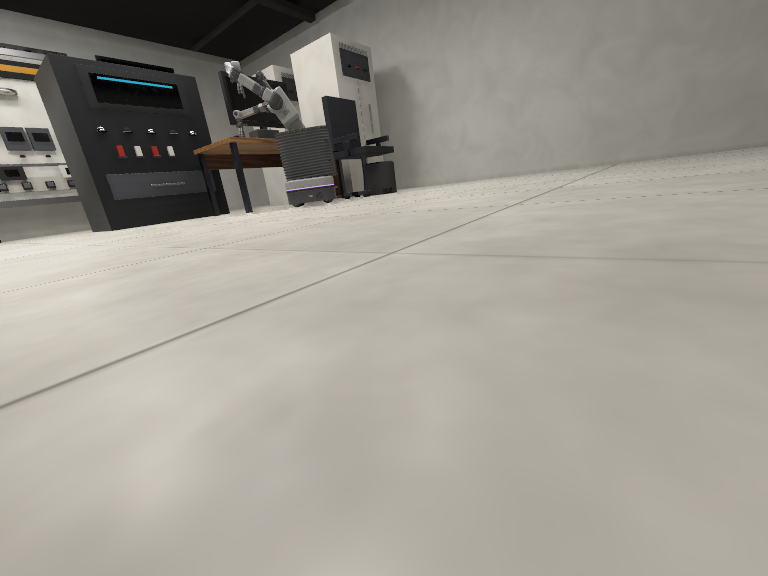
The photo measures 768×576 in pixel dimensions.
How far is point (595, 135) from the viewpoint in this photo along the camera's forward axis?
13.425 ft

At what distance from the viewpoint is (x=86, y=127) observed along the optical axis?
3193 mm

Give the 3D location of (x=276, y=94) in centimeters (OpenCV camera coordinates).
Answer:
(-93.7, -168.7, 286.5)

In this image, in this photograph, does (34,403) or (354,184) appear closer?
(34,403)

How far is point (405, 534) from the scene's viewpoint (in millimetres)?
96

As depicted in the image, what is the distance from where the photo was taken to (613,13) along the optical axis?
366.7cm

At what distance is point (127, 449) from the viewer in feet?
0.480

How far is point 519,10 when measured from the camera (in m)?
4.162

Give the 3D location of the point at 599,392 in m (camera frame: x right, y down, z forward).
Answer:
(0.094, 0.046, 0.144)

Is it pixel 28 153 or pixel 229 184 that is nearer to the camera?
pixel 28 153

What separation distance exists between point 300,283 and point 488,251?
241 mm

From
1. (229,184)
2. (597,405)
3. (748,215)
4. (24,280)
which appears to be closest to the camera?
(597,405)

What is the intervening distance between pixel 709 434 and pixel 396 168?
6222mm

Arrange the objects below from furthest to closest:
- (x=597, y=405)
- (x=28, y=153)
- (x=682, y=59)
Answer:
1. (x=28, y=153)
2. (x=682, y=59)
3. (x=597, y=405)

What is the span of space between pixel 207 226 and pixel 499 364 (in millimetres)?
2074

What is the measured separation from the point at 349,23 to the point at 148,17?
3294 mm

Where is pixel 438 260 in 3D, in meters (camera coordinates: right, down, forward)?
(0.068, -0.035, 0.413)

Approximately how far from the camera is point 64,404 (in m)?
0.190

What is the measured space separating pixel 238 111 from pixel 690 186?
13.286ft

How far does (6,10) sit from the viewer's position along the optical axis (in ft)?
15.702

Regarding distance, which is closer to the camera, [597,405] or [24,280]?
[597,405]

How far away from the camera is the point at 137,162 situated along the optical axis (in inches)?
139.17

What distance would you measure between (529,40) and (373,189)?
110.15 inches
